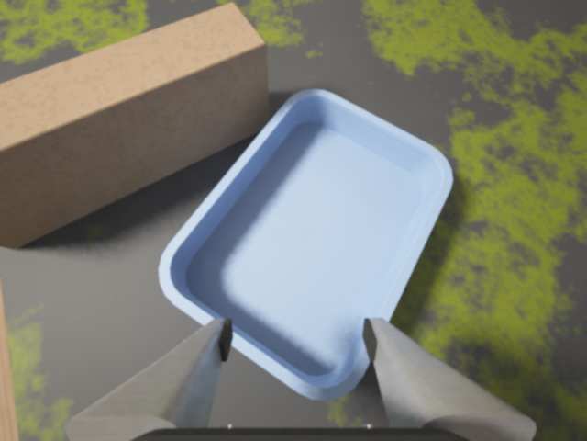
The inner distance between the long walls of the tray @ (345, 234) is 13.5 cm.
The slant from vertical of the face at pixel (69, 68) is 90 deg.
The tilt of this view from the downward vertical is 20 deg.
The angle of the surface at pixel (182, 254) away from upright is 0 deg.
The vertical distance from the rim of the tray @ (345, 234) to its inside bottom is 3.3 cm.
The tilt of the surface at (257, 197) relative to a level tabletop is 0 deg.
